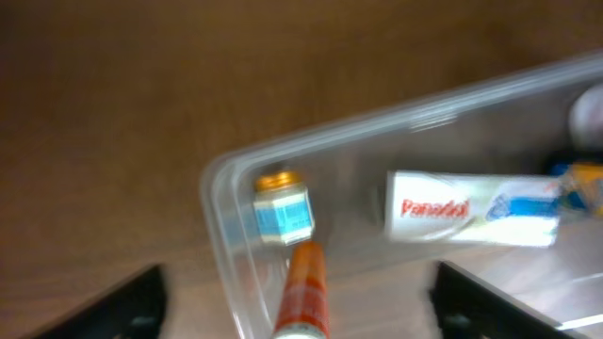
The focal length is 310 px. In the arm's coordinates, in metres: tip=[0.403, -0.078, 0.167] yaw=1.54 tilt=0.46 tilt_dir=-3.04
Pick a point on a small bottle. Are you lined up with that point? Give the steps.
Small bottle: at (281, 203)
Going straight down, the gripper lands at: (313, 215)
Gap right in the picture ~ -0.022 m
Gap up in the picture ~ 0.009 m
Picture right, in the arm's axes = (cos(yaw), sin(yaw)) = (cos(1.54), sin(1.54)) = (0.031, 1.000)
Picture up, in the arm's axes = (-sin(yaw), cos(yaw)) = (-1.000, 0.031)
Move = gap right * picture right + gap up * picture up = -0.022 * (0.031, 1.000) + 0.009 * (-1.000, 0.031) = (-0.010, -0.022) m
Goal = tip + move = (0.403, -0.078) + (-0.010, -0.022) = (0.393, -0.100) m
Distance to move = sqrt((-0.010)**2 + (-0.022)**2) = 0.024 m
Lined up (within 0.02 m)? 0.024 >= 0.02, so no
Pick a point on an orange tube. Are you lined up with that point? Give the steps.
Orange tube: at (302, 320)
Going straight down, the gripper lands at: (313, 215)
Gap right in the picture ~ -0.002 m
Gap up in the picture ~ -0.034 m
Picture right, in the arm's axes = (cos(yaw), sin(yaw)) = (cos(1.54), sin(1.54)) = (0.031, 1.000)
Picture up, in the arm's axes = (-sin(yaw), cos(yaw)) = (-1.000, 0.031)
Move = gap right * picture right + gap up * picture up = -0.002 * (0.031, 1.000) + (-0.034) * (-1.000, 0.031) = (0.034, -0.003) m
Goal = tip + move = (0.403, -0.078) + (0.034, -0.003) = (0.437, -0.081) m
Distance to move = sqrt(0.034**2 + (-0.003)**2) = 0.034 m
Lined up (within 0.02 m)? 0.034 >= 0.02, so no
